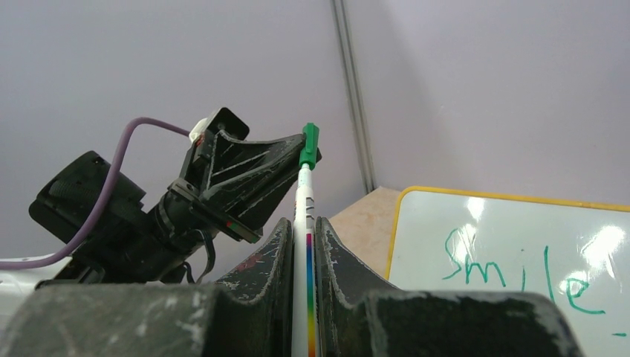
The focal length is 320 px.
Which has the larger distance to the camera, the point at 345,20 or the point at 430,269?

The point at 345,20 is farther.

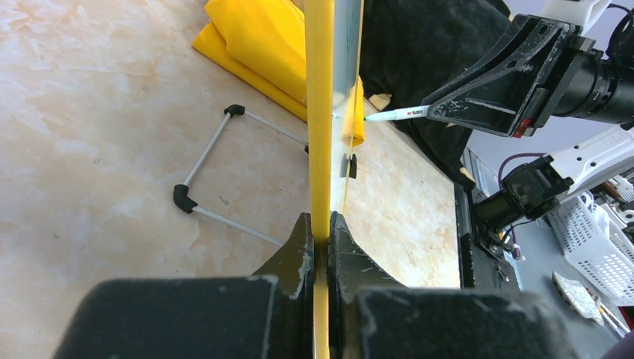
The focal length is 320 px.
Which has the larger distance to the camera, the point at 524,16 or the point at 69,199?

The point at 524,16 is farther.

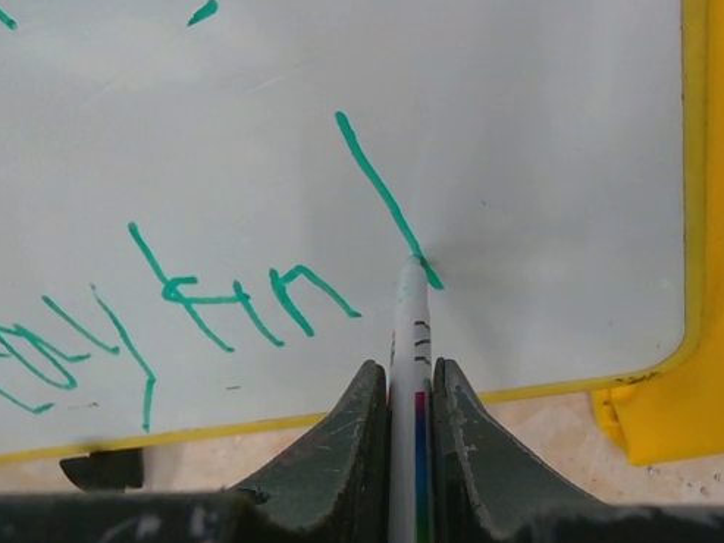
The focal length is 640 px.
Which has the larger distance to the camera, the point at 696,3 or the point at 594,168?

The point at 594,168 is farther.

